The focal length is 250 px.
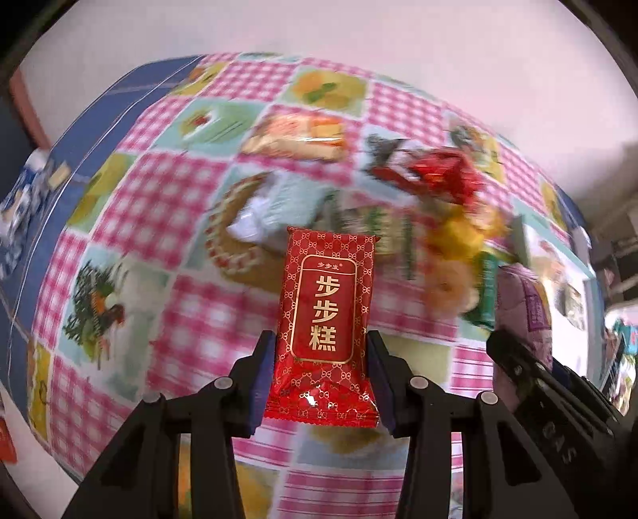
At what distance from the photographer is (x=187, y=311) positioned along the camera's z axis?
0.551 feet

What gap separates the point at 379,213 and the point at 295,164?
0.331 feet

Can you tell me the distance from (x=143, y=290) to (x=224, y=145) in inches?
6.69

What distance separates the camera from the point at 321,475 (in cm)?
13.8

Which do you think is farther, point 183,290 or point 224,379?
point 183,290

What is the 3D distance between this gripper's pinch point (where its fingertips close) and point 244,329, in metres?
0.067

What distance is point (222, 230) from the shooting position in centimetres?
19.4

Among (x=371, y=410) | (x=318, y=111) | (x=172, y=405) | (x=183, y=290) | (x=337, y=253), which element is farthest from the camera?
(x=318, y=111)

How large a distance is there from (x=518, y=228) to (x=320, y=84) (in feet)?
1.114

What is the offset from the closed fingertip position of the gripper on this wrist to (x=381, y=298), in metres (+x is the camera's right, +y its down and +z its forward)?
(0.052, -0.015, 0.064)

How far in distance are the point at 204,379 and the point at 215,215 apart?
0.136 m

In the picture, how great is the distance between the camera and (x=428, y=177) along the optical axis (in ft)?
0.673

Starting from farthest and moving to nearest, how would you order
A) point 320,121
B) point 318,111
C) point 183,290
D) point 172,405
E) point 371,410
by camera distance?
point 318,111 > point 320,121 > point 183,290 > point 371,410 > point 172,405

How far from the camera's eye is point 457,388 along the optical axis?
0.578 feet

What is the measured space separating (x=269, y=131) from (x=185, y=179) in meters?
0.097

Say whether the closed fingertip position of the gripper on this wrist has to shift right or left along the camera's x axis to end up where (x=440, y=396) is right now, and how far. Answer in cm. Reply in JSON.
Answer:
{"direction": "right", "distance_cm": 4.1}

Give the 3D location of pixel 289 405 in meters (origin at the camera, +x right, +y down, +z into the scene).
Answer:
(-0.014, 0.064, 0.106)

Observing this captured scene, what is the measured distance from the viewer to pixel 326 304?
0.406 ft

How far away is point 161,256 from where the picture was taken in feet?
0.583

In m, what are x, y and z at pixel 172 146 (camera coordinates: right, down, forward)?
(-0.168, -0.147, 0.218)

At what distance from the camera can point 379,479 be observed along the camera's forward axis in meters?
0.140

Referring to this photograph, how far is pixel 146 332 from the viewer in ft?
0.510

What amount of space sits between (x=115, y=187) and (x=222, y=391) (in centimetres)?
26.6

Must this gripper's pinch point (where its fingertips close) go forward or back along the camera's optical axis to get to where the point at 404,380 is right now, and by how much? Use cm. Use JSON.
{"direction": "back", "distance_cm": 5.2}

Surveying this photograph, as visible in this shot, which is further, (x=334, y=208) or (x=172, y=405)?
(x=334, y=208)

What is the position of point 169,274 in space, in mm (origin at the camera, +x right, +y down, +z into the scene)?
(-122, 1, 174)

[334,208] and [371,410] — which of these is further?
[334,208]
